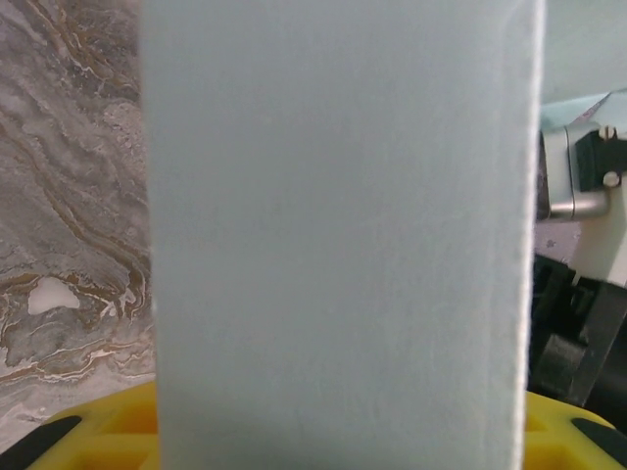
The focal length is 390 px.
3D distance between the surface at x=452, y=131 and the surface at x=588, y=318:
11.5cm
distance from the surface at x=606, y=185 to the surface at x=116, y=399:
17.7cm
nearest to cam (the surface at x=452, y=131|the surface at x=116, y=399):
The surface at x=452, y=131
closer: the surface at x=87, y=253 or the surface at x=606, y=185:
The surface at x=606, y=185
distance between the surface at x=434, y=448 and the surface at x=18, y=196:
22.3cm
